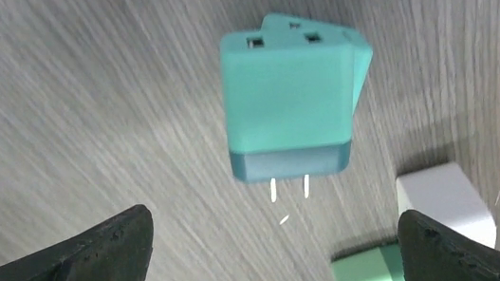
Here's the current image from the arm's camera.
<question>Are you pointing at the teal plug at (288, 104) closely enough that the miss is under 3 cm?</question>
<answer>no</answer>
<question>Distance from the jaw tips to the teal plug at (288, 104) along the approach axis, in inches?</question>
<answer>I'd say 0.5 in.</answer>
